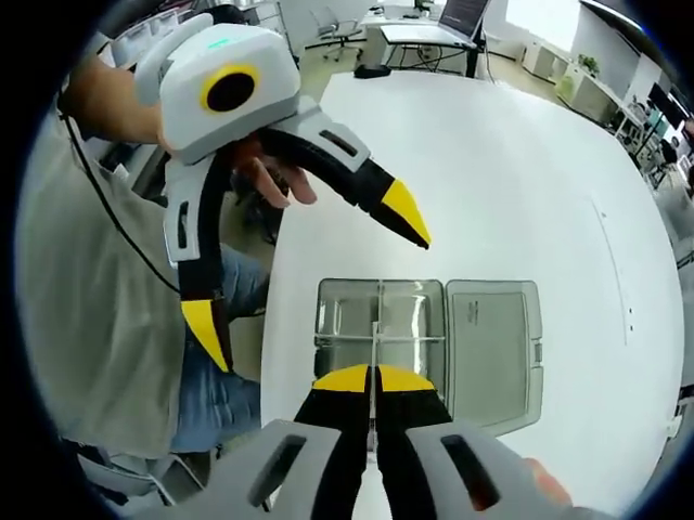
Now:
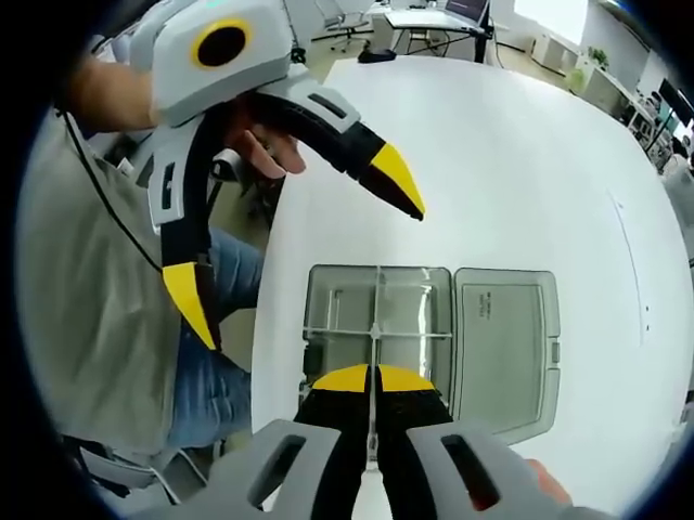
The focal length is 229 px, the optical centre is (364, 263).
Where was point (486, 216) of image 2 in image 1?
[474, 231]
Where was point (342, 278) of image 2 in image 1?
[346, 291]
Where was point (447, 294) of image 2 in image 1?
[439, 302]
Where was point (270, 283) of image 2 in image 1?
[277, 294]
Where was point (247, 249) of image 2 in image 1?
[246, 261]
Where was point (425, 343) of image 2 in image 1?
[419, 346]
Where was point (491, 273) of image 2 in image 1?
[479, 284]
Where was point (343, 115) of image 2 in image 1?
[354, 152]
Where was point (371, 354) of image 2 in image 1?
[371, 357]
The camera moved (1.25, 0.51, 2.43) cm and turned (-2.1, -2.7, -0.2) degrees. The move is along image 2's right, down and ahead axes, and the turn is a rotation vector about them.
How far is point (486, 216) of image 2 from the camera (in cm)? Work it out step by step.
In image 1: (474, 231)
Lens distortion: too large to triangulate
Depth: about 23.7 cm
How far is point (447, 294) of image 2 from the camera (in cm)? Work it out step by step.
In image 1: (439, 302)
Lens distortion: small
Without the rotation = (439, 302) rotated by (2.1, 2.7, 0.2) degrees = (451, 294)
Parallax in x = 451 - 447 = 4 px, too small to triangulate
Depth: about 18.4 cm
